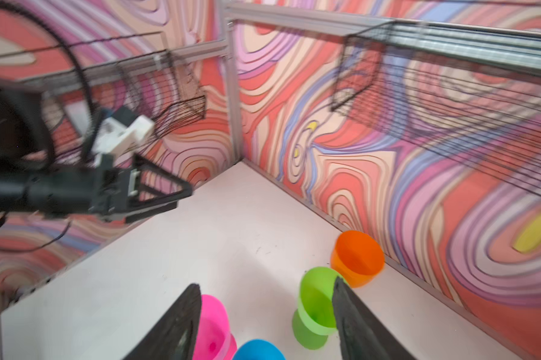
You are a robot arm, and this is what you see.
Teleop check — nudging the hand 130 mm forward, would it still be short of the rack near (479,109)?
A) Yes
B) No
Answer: A
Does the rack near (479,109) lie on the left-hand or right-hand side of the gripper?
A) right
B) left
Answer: A
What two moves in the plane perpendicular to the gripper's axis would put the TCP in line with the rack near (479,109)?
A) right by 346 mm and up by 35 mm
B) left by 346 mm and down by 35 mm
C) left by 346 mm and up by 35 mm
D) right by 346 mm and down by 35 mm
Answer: A
